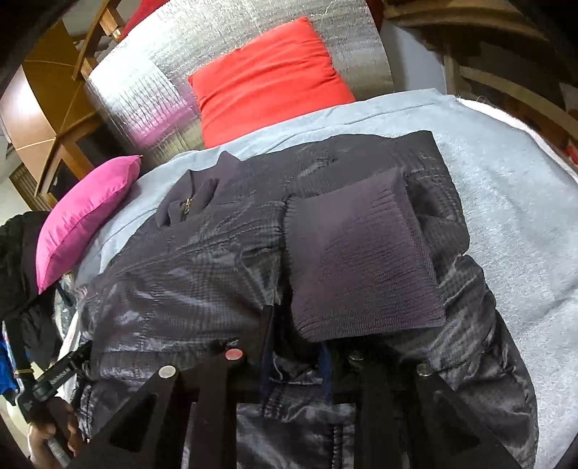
Is point column 236, row 143 in front of point column 306, row 226, as seen from the camera?
No.
From this vantage point, how far off is point column 274, row 206? (Unit: metres) Reply in plain English.
Around 0.152 m.
Which is nearest the camera out of point column 228, row 93 and point column 214, row 350? Reply in plain English.
That would be point column 214, row 350.
I want to know how far point column 301, row 260 is from the camera. (Unit: metres) Reply in plain English.
Roughly 0.120 m.
Distance, point column 236, row 143 to point column 214, row 350? (Unit: metres) Reply in plain English.
0.381 m or so.
Camera-to-point column 325, row 241 range? (Unit: metres) Reply in plain English.
That's 0.114 m.
